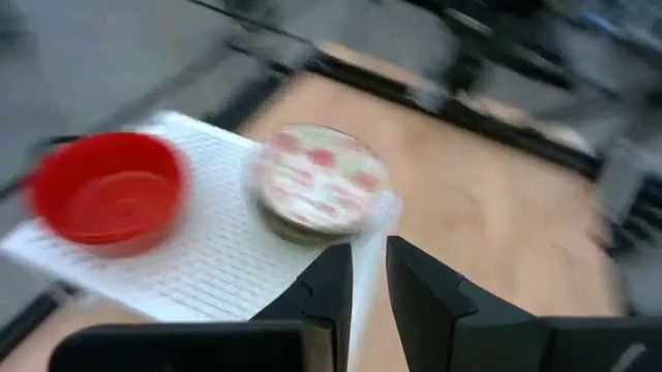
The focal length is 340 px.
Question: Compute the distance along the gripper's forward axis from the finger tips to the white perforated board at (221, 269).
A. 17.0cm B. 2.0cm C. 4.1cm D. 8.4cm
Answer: A

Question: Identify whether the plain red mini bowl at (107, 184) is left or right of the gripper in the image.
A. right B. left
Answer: B

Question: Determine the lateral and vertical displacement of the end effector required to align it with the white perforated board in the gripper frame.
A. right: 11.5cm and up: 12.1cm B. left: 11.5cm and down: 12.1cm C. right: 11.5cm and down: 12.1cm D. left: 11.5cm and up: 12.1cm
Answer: B

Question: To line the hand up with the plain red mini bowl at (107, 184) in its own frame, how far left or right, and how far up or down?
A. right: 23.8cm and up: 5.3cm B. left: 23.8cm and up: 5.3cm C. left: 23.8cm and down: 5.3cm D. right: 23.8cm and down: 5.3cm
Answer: C

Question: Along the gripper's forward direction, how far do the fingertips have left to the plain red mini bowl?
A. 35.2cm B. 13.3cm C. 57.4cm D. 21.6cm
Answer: D

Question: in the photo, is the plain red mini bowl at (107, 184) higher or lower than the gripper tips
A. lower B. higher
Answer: B

